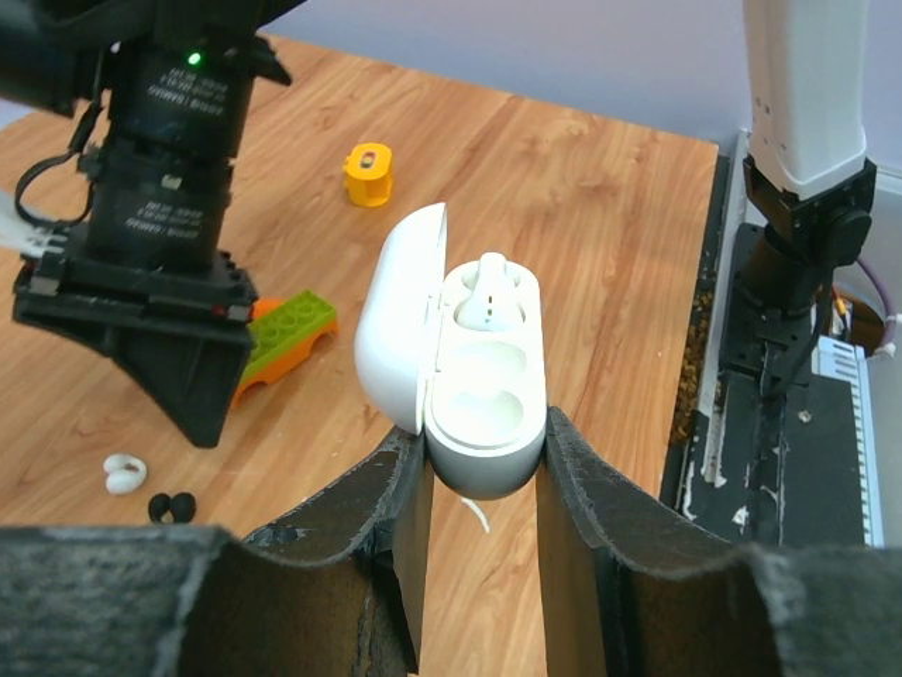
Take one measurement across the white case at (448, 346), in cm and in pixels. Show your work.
Real span ~ 6.3 cm
Edge pixels: (438, 203), (459, 495)
Span in pixels = sqrt((459 - 438)**2 + (495 - 203)**2) = 293 px
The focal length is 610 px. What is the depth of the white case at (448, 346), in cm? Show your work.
Depth = focal length * real span / span in pixels = 610 * 6.3 / 293 = 13.1 cm
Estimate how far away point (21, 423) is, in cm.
39.5
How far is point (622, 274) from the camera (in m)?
0.550
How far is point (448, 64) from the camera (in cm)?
80.9
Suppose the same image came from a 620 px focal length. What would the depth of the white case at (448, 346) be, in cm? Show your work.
Depth = focal length * real span / span in pixels = 620 * 6.3 / 293 = 13.3 cm
